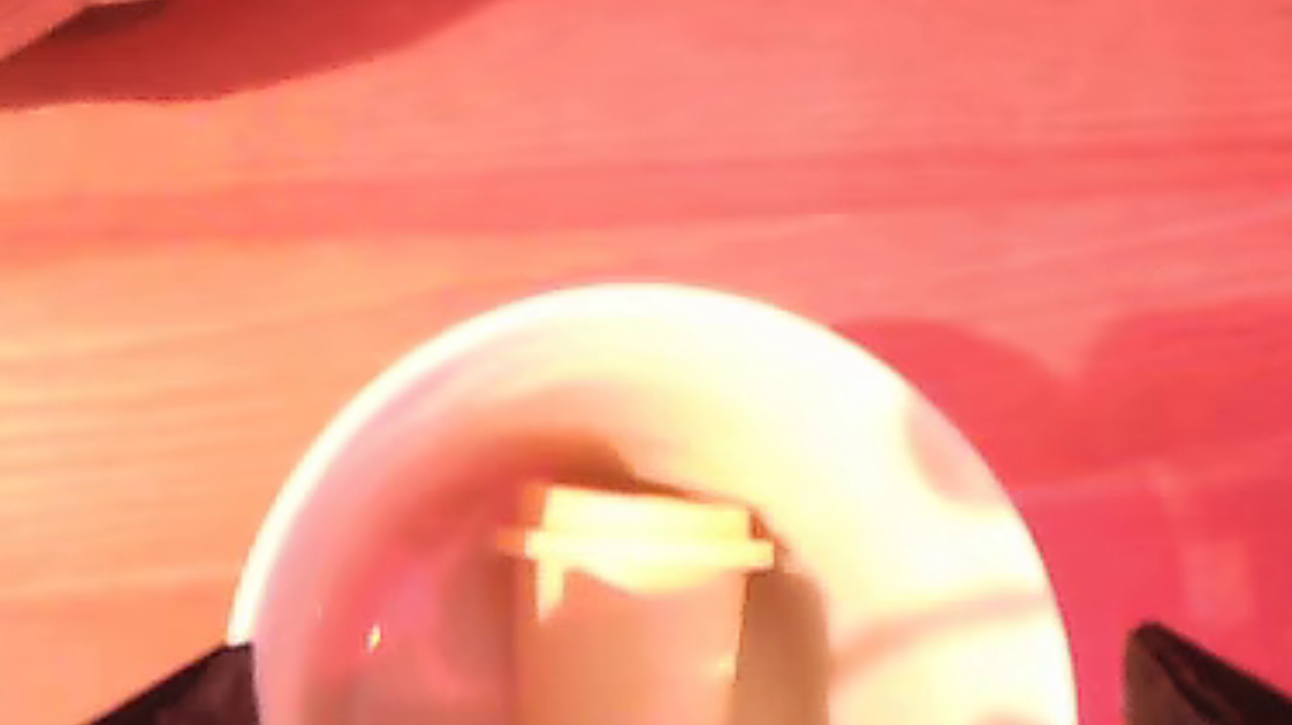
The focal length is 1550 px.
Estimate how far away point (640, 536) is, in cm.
18.7
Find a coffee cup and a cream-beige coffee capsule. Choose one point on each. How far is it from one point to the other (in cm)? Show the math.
Coffee cup: pixel (886, 498), depth ≈ 16.7 cm
Cream-beige coffee capsule: pixel (627, 674), depth ≈ 18.4 cm
Offset in the image plane ≈ 3.6 cm
Depth offset = 18.4 - 16.7 = 1.7 cm
Total distance = √(offset in the image plane² + depth offset²) = √(3.6² + 1.7²) = 4.0 cm
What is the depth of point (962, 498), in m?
0.16
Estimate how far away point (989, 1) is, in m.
0.27
